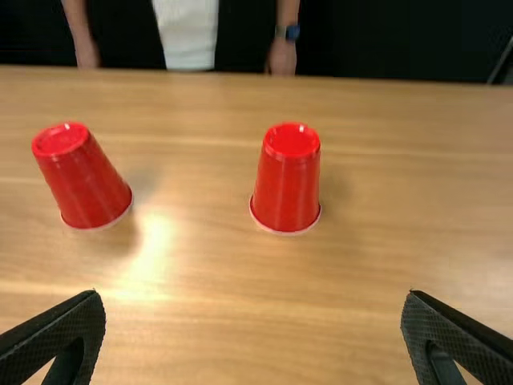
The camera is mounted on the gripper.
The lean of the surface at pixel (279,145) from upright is 90°.
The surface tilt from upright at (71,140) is 83°.
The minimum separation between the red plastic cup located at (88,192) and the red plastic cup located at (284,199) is 16.4cm.
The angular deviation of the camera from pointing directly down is 42°.
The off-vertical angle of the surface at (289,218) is 10°.
